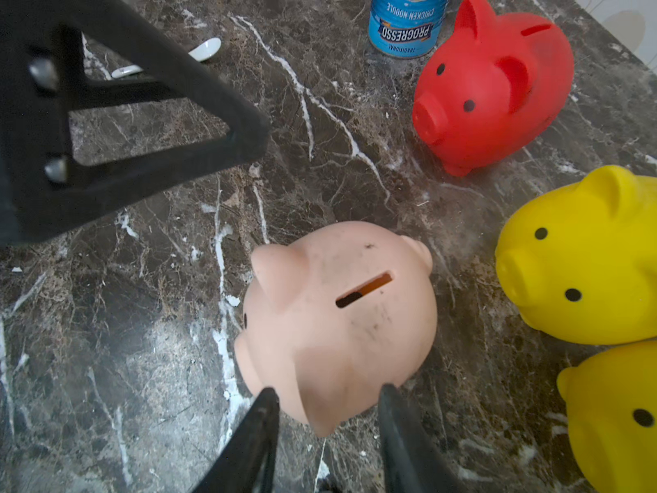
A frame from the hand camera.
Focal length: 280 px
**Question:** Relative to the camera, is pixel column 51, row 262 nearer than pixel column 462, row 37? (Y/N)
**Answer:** N

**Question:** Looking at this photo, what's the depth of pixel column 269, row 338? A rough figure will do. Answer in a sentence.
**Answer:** I'd estimate 12 centimetres.

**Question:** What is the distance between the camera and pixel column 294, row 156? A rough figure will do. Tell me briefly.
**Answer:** About 28 centimetres from the camera.

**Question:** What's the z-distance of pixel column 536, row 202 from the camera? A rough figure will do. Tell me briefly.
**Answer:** 19 centimetres from the camera.

